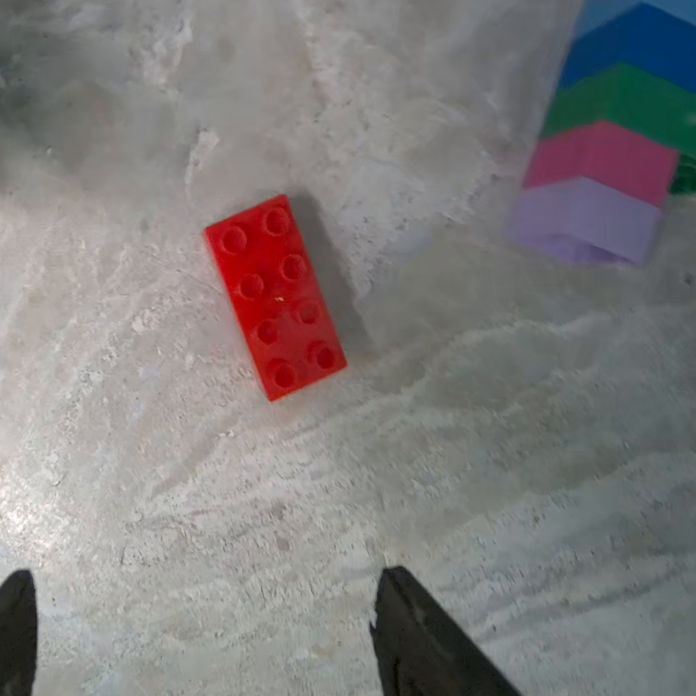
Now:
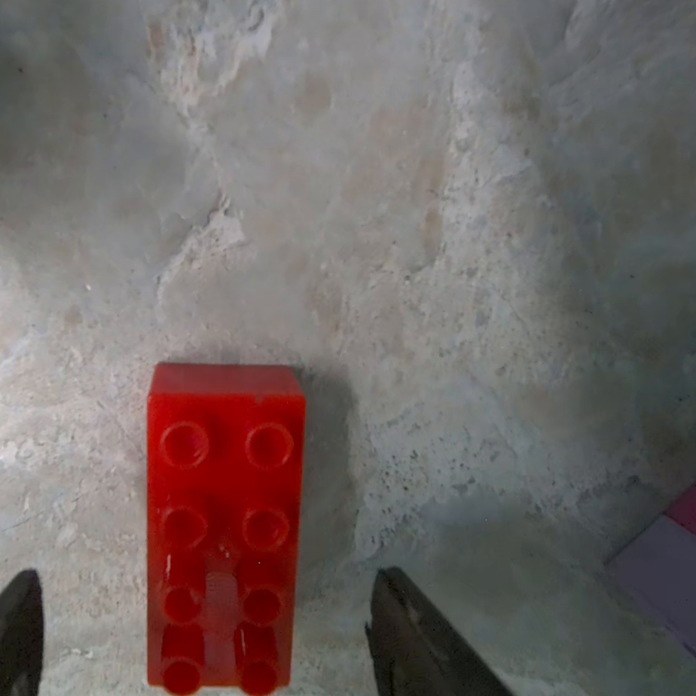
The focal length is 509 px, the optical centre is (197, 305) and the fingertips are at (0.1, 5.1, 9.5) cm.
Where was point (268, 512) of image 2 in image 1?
[291, 257]
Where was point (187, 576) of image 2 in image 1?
[264, 315]
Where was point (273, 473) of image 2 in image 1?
[284, 236]
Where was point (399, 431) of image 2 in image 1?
[351, 210]
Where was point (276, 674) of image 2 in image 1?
[334, 354]
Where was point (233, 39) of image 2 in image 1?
[172, 39]
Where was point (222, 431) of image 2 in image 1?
[250, 228]
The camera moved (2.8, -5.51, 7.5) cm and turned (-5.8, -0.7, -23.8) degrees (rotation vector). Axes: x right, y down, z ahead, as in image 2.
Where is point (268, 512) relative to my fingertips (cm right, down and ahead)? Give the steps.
In image 1: (291, 257)
Lens distortion: small, but non-square pixels can throw off triangulation
Depth ≈ 10.3 cm
Right of the camera ≈ 1.5 cm
Down from the camera ≈ 3.9 cm
From the fingertips = (right, down, depth) - fingertips = (1.5, 3.9, 10.3) - (0.1, 5.1, 9.5) = (1.4, -1.2, 0.8) cm
If I closed now, would that point be between the fingertips? maybe
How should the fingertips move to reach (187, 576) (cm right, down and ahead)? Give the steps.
In image 1: (264, 315)
Lens distortion: small
Without the rotation = (264, 315) rotated by (5.8, 0.7, 23.8) degrees = (271, 292)
Parallax in y = 292 - 576 = -284 px
Pixels from centre = 292 - 305 = -13 px
Depth = (focal length · move down - pixels from centre · move ahead) / parallax = (509 · (-5.51) - (-13) · 7.5) / (-284) = (-2804.59 - (-97.5)) / (-284) = -2707.09 / (-284) = 9.5 cm
Right of the camera ≈ -0.2 cm
Down from the camera ≈ 4.7 cm
From the fingertips = (right, down, depth) - fingertips = (-0.2, 4.7, 9.5) - (0.1, 5.1, 9.5) = (-0.3, -0.4, 0.0) cm
If I closed now, would that point be between the fingertips? yes
